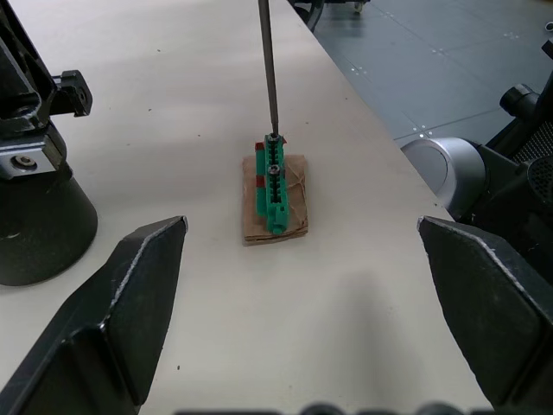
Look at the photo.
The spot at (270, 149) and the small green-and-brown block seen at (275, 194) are 2.4 cm apart.
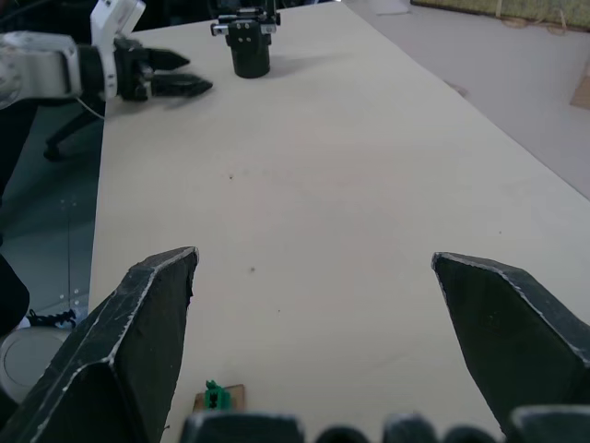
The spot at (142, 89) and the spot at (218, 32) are 11.0 cm apart.
